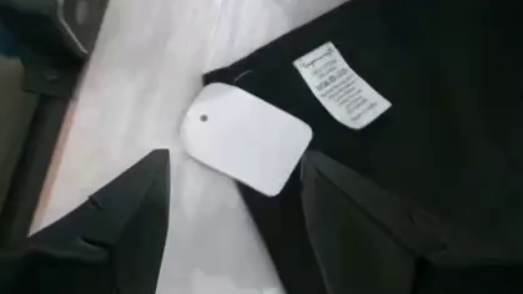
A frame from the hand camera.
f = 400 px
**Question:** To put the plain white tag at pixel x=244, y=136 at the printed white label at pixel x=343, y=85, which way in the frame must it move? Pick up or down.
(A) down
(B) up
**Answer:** (B)

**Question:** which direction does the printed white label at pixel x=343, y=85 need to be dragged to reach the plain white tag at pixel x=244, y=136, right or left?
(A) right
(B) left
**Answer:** (B)

